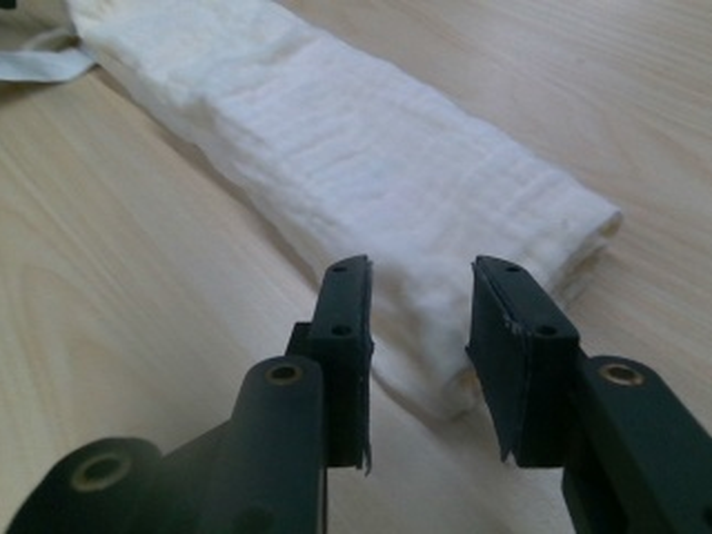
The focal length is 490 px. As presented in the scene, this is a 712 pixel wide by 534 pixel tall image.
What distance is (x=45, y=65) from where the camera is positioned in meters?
0.24

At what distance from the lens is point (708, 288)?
12.9cm

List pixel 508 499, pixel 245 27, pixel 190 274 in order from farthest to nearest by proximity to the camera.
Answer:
pixel 245 27 > pixel 190 274 > pixel 508 499

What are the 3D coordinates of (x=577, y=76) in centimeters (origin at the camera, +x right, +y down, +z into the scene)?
(8.8, -7.6, 18.7)

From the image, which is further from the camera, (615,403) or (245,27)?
(245,27)

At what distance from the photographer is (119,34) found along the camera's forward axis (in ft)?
0.75

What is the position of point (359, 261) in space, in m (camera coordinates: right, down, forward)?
(0.001, -0.001, 0.094)

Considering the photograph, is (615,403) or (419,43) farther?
(419,43)

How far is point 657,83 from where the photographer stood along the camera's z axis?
178 mm

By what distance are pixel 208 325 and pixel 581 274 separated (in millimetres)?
109

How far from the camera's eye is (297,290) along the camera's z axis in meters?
0.15

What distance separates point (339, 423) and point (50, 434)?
10.5 centimetres

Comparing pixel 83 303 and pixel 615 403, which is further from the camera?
pixel 83 303

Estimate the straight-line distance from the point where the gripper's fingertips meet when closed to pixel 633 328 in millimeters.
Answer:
63

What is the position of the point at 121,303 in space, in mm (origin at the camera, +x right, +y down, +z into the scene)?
(-75, 12, 157)

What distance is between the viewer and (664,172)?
154 millimetres

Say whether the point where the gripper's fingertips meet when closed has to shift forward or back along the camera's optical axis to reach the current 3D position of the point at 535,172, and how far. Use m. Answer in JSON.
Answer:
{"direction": "forward", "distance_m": 0.024}

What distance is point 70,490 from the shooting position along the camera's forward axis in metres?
0.06

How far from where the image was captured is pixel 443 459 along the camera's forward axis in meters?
0.12

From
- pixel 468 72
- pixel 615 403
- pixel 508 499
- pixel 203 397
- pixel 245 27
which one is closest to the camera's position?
pixel 615 403

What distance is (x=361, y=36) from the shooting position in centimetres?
22.5

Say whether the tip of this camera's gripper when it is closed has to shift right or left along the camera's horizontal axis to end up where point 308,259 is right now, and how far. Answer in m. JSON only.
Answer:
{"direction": "left", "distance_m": 0.029}

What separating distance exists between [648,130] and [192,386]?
0.17 metres

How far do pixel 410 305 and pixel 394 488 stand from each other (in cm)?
4.4

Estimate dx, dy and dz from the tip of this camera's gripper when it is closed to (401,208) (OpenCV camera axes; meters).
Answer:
(-0.002, -0.023, 0.021)

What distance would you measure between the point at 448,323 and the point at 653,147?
0.11 m
